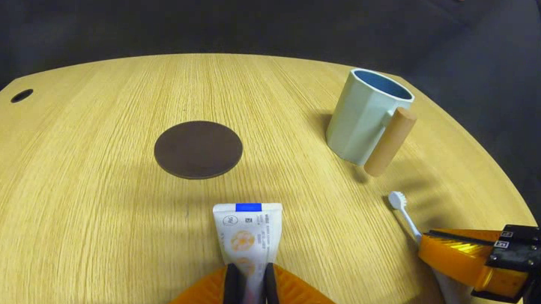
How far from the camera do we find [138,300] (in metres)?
0.12

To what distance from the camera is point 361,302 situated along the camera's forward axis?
5.83 inches

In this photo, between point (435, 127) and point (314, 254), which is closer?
point (314, 254)

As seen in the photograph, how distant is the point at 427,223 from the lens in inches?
8.67

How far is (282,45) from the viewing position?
1.433 feet

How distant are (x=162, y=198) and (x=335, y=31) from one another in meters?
0.46

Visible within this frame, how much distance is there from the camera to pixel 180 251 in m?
0.16

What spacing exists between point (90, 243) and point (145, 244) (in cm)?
4.9

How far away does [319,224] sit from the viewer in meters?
0.20

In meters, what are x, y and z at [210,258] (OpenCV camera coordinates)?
(-0.044, 0.091, 0.160)

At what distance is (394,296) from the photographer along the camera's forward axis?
0.506 ft

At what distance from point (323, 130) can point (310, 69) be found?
230 millimetres

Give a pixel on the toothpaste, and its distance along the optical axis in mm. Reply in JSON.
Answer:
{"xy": [249, 239], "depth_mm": 130}

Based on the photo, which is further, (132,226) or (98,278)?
(132,226)

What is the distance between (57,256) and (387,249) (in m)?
0.29

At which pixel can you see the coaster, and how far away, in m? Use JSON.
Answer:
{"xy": [198, 149], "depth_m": 0.241}

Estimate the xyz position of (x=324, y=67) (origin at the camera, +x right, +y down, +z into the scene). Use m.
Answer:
(0.125, -0.217, 0.500)

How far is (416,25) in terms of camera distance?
0.43 m

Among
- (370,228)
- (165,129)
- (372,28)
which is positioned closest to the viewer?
(370,228)
